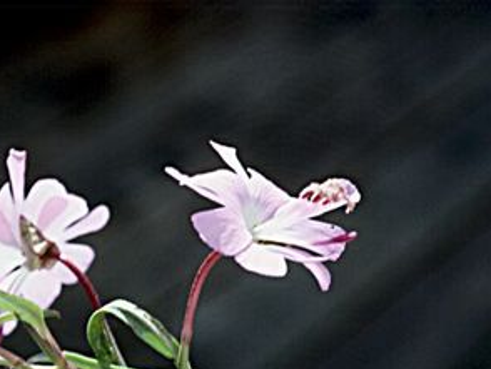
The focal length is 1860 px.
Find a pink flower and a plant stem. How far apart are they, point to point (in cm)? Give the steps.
Pink flower: pixel (269, 219), depth ≈ 23.0 cm
Plant stem: pixel (184, 346), depth ≈ 22.6 cm
Gap in the image plane ≈ 1.9 cm
Depth gap = 23.0 − 22.6 = 0.4 cm
Straight-line distance = √(gap in the image plane² + depth gap²) = √(1.9² + 0.4²) = 1.9 cm
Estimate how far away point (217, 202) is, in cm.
22.7
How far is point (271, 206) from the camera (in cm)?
22.8
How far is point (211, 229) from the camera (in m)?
0.224
